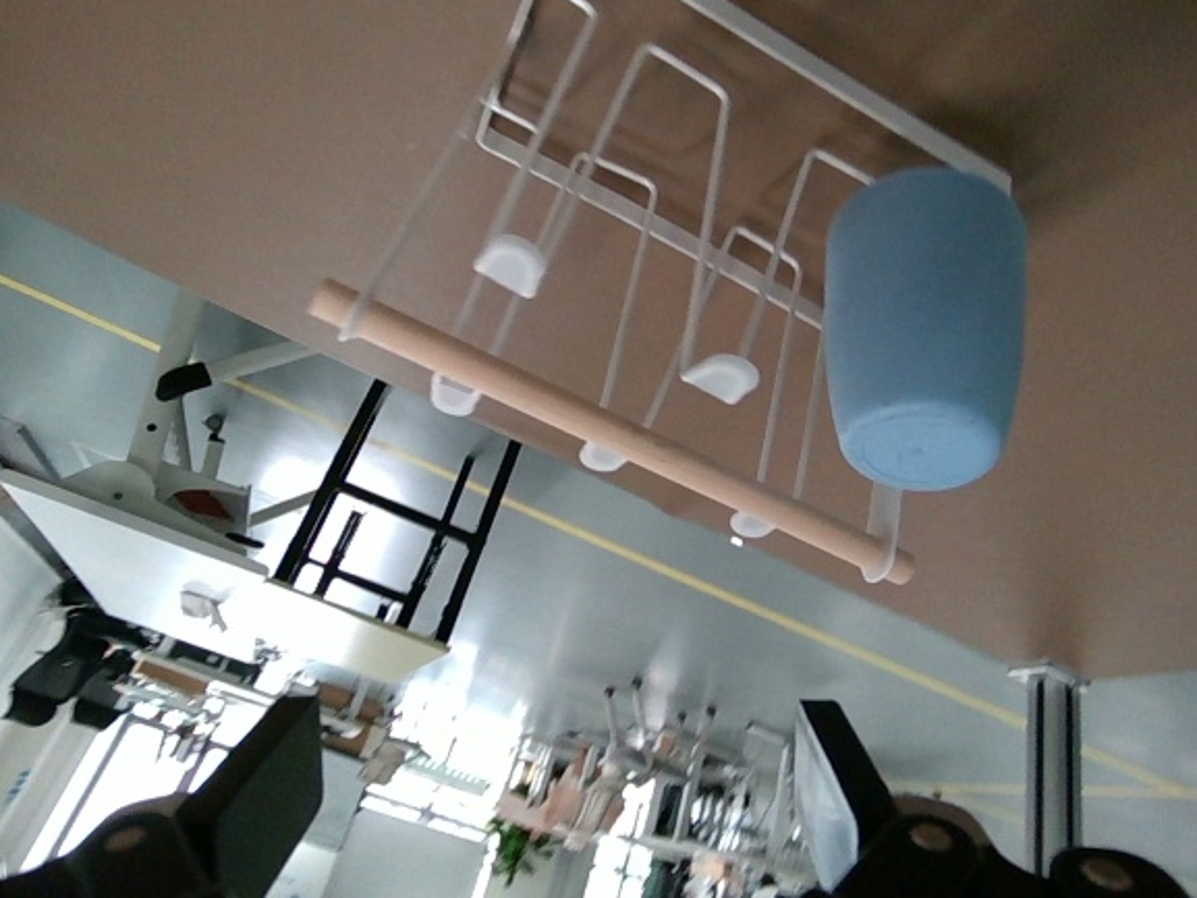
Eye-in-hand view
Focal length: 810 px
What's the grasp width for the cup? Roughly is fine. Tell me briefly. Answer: I'd say 7 centimeters.
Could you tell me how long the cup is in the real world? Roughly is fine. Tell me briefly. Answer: It's 12 centimeters long.
